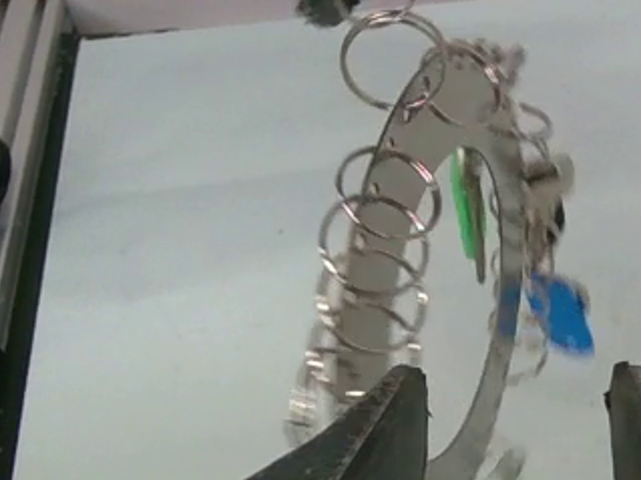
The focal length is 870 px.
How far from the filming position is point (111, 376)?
51.2 cm

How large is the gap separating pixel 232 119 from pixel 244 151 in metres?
0.04

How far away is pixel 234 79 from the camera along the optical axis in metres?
0.70

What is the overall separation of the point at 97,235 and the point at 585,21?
0.41 m

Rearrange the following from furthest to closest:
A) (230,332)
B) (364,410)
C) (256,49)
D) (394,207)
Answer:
(256,49) > (230,332) > (394,207) > (364,410)

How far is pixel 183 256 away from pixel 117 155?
4.63 inches

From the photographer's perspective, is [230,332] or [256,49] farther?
[256,49]

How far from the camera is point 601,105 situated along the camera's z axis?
2.049 feet

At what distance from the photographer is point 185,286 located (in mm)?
551

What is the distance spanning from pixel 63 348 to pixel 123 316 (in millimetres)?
36

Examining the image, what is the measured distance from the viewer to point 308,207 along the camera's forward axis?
23.08 inches

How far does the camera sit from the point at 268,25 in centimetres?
74.6

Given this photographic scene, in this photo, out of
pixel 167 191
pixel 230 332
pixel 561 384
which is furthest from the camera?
pixel 167 191

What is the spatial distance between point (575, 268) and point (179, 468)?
253 mm

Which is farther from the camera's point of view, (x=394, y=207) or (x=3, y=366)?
(x=3, y=366)

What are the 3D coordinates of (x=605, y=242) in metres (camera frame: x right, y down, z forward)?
(0.181, 0.001, 0.529)

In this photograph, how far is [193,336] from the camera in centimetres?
52.3

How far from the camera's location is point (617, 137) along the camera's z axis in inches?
23.46

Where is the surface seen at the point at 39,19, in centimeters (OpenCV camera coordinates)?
(-22.5, -18.2, 79.7)

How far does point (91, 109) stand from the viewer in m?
0.69

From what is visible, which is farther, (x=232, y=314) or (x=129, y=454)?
(x=232, y=314)

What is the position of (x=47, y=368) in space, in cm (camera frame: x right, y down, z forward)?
(-14.7, 7.3, 52.3)

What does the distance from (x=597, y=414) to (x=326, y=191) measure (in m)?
0.24
